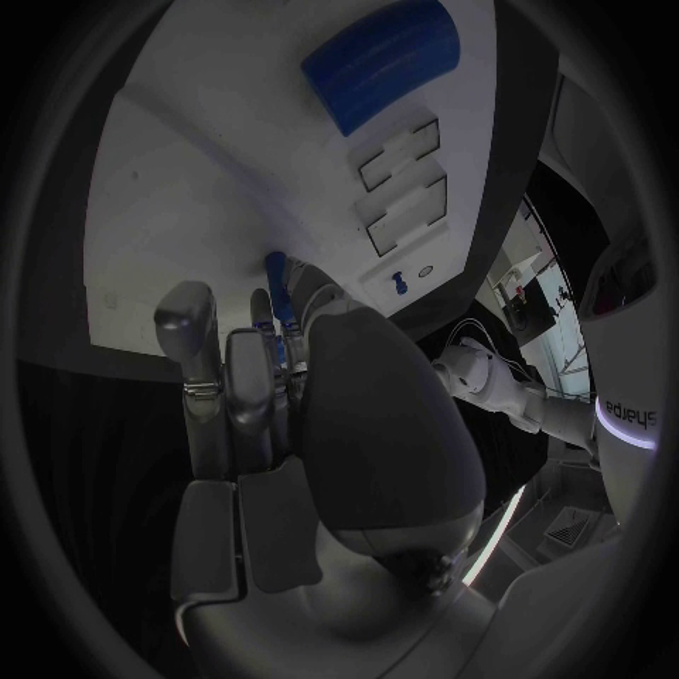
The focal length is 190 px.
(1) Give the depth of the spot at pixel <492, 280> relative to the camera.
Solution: It's 48.3 inches away.
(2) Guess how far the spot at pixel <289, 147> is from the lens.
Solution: That's 3.1 inches.
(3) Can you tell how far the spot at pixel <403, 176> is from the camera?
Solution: Roughly 3.9 inches.
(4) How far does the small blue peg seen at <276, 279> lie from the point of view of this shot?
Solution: About 4.8 inches from the camera.
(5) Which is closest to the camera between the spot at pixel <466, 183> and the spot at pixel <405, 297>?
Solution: The spot at pixel <466, 183>, by the look of it.
